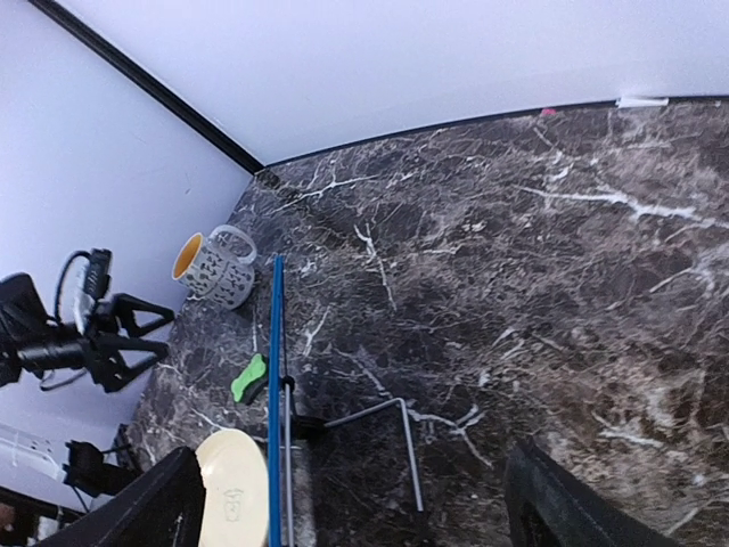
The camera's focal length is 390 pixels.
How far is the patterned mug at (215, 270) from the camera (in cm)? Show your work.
Physical size ≈ 12.8 cm
Endpoints: (201, 298), (237, 228)
Size in pixels = √((237 − 201)² + (298 − 228)²) = 79 px
Distance from the camera = focal length × physical size ÷ size in pixels = 390 × 12.8 ÷ 79 = 63.2 cm
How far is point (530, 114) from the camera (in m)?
0.43
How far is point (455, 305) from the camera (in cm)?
37.2
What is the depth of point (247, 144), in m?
0.89
